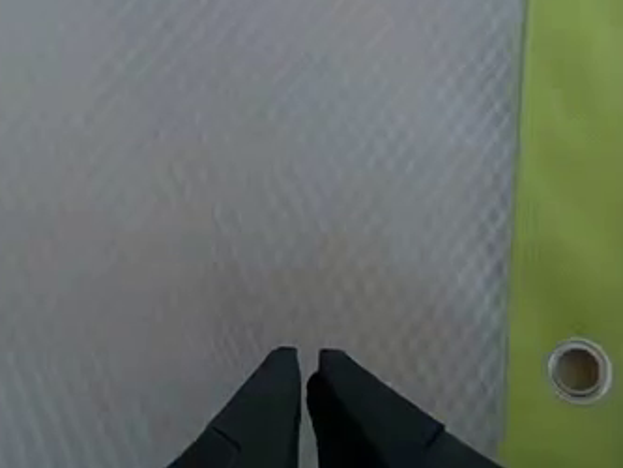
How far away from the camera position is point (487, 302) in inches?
5.28

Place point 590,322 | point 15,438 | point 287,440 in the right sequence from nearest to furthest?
point 287,440 → point 15,438 → point 590,322

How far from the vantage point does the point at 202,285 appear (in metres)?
0.125

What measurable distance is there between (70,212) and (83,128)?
0.019 meters

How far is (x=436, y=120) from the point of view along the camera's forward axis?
0.469ft

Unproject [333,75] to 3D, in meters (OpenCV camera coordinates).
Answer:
(0.005, -0.035, 0.141)

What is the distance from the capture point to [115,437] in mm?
115

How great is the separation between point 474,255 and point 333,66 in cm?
5.2

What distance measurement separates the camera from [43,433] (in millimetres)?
113

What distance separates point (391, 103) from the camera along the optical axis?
0.142 metres

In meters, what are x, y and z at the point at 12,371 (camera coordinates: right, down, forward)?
(-0.060, 0.027, 0.114)

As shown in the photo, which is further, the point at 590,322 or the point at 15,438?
the point at 590,322

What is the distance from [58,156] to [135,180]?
0.017 m

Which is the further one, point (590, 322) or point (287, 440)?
point (590, 322)

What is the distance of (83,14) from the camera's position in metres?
0.132

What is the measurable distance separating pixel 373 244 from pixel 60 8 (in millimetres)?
85

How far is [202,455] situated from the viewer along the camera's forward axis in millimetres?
66

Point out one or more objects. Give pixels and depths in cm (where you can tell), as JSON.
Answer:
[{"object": "metal eyelet", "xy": [577, 369], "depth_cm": 13.6}, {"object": "mesh", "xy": [260, 289]}]
